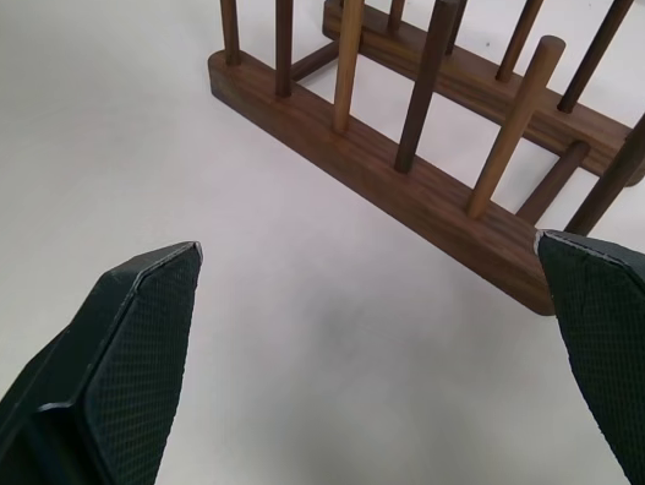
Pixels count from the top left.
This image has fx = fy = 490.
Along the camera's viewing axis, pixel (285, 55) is 23 centimeters out.
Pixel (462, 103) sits 28 centimeters from the camera.
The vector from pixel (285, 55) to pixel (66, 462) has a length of 20 centimeters.
